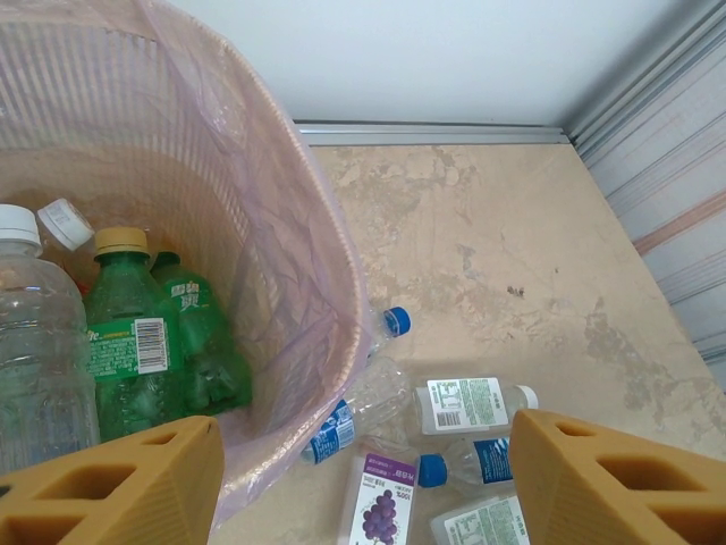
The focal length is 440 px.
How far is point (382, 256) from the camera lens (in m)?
0.58

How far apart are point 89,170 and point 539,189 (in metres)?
0.69

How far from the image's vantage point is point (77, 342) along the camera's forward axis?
0.23 m

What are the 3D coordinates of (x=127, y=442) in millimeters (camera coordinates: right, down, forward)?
(-41, 31, 78)

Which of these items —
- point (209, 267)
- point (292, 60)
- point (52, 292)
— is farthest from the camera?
point (292, 60)

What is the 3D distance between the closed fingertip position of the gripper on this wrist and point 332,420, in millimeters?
324

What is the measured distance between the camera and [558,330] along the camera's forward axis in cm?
63.3

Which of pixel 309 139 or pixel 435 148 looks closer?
pixel 309 139

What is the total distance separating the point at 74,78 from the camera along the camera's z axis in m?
0.24

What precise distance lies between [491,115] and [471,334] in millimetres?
486

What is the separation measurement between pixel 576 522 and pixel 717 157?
891 millimetres

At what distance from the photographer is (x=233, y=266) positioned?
317mm

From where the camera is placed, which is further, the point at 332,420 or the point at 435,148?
the point at 435,148

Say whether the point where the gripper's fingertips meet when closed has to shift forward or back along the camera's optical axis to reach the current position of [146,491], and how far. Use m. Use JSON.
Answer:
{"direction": "back", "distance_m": 0.030}

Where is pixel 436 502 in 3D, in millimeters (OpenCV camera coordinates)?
(80, 238, 450)

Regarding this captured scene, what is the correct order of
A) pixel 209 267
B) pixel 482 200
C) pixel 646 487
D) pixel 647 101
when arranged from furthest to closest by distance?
pixel 647 101
pixel 482 200
pixel 209 267
pixel 646 487

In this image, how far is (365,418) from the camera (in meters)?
0.44

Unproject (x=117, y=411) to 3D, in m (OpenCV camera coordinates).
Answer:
(-0.135, 0.079, 0.245)

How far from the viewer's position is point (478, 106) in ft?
2.67

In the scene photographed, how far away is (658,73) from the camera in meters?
0.77

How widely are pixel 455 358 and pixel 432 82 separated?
450mm

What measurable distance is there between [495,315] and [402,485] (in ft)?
0.91

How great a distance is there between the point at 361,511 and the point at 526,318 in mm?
361

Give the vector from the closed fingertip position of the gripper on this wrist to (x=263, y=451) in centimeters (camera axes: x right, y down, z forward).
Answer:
(-3.3, 2.7, 5.5)

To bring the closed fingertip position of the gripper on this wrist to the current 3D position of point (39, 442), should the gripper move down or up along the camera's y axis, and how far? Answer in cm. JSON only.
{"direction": "down", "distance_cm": 4.2}

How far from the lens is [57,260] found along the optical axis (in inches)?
11.42
